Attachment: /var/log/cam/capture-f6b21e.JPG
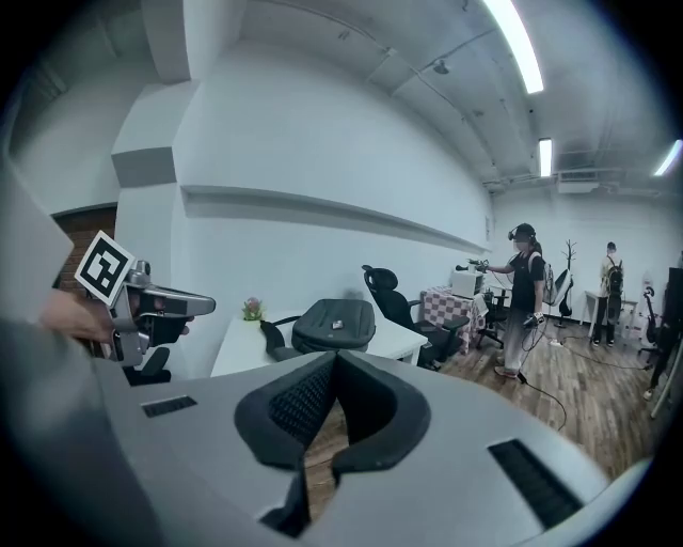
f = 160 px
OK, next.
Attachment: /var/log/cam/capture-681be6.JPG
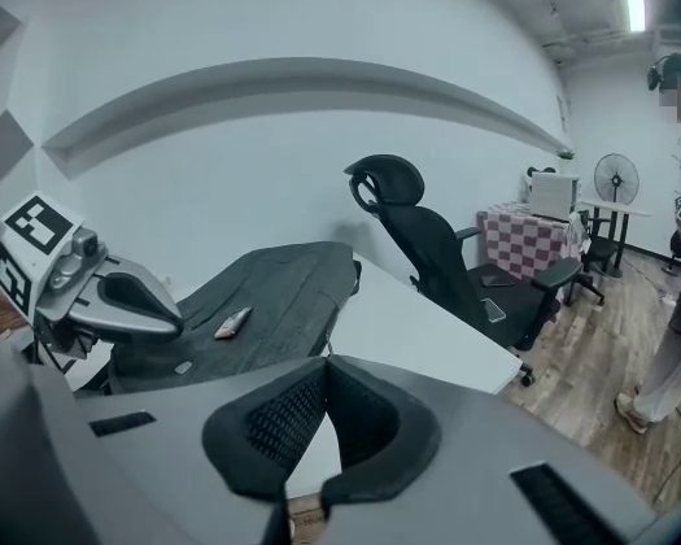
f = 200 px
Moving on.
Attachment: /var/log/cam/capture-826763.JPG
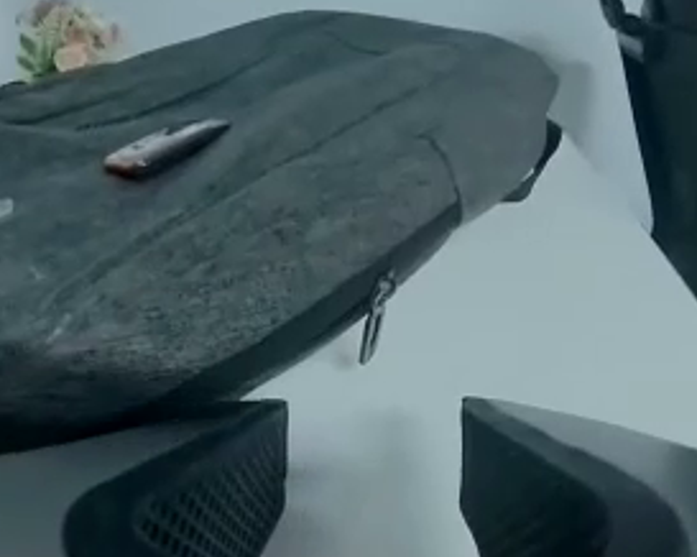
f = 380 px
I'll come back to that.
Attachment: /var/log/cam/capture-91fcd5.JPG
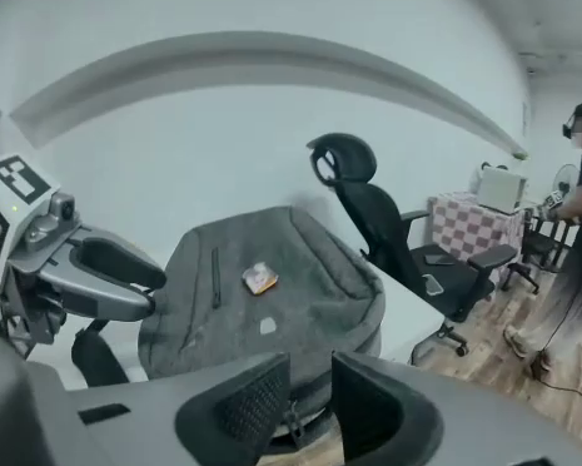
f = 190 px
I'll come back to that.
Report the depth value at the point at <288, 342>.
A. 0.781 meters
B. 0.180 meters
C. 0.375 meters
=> B. 0.180 meters
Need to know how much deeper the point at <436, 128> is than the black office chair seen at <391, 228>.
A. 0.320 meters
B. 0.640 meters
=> B. 0.640 meters
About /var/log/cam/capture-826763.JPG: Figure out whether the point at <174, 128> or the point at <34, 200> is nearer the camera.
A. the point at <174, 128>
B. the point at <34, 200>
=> B. the point at <34, 200>
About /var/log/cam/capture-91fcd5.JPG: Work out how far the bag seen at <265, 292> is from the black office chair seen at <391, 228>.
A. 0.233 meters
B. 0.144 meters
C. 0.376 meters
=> C. 0.376 meters
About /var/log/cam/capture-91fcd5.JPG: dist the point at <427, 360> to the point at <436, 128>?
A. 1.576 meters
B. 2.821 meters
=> A. 1.576 meters
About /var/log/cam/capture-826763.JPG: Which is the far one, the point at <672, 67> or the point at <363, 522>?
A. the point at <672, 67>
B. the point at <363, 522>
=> A. the point at <672, 67>
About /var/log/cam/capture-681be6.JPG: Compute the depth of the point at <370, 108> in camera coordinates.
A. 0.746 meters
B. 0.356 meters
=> A. 0.746 meters
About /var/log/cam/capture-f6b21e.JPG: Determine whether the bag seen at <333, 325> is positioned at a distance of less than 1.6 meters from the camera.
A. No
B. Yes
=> B. Yes
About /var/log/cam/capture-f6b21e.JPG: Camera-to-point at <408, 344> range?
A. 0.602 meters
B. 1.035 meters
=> A. 0.602 meters
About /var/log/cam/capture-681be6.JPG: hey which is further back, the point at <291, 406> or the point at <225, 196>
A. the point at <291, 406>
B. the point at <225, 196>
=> B. the point at <225, 196>
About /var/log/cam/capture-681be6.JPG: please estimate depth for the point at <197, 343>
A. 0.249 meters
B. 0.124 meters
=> A. 0.249 meters
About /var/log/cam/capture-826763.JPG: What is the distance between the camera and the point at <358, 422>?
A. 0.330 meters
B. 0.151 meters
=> B. 0.151 meters
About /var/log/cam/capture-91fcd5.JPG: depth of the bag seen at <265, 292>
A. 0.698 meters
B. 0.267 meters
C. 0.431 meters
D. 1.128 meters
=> B. 0.267 meters
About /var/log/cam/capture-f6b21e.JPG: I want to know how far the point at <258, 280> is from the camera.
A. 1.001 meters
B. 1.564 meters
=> A. 1.001 meters
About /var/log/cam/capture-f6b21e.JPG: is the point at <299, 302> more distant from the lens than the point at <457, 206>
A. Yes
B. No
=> B. No
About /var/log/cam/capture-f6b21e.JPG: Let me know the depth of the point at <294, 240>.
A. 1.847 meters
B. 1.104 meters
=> B. 1.104 meters
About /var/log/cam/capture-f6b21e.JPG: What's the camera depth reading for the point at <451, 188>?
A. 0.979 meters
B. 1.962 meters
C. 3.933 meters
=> B. 1.962 meters
